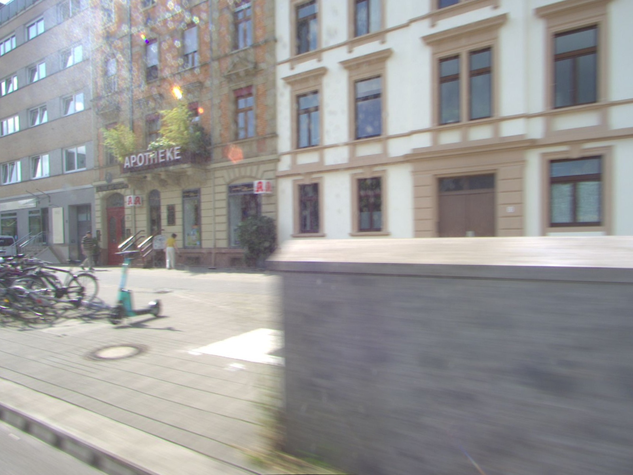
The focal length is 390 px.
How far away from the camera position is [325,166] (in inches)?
583

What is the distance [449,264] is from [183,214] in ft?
60.3

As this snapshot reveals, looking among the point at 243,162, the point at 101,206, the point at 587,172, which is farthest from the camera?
the point at 101,206

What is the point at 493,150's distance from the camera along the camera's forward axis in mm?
11927

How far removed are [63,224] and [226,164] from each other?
562 inches

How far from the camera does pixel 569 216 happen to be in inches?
450

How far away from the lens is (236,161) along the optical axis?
16.9m

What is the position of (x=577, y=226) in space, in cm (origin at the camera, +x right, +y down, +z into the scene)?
(741, -29, 1128)

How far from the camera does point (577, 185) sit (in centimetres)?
1128

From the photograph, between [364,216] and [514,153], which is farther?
[364,216]

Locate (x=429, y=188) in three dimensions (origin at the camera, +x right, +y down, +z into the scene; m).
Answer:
(3.71, -1.55, 12.90)

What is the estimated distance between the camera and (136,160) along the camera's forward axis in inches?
741

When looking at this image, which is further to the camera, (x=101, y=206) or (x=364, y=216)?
(x=101, y=206)

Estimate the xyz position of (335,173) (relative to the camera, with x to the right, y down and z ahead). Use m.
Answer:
(0.70, -2.35, 14.86)

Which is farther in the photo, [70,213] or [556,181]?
[70,213]

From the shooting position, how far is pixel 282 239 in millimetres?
16066

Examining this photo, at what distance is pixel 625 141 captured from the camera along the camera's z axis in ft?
34.9

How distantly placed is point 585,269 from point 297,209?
46.5 feet

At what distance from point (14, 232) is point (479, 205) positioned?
33021mm

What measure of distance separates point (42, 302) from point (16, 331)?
71 centimetres

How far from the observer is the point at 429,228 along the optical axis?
12916 millimetres

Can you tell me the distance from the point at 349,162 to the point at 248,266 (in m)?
6.18

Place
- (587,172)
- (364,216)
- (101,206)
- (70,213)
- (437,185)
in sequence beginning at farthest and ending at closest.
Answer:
1. (70,213)
2. (101,206)
3. (364,216)
4. (437,185)
5. (587,172)
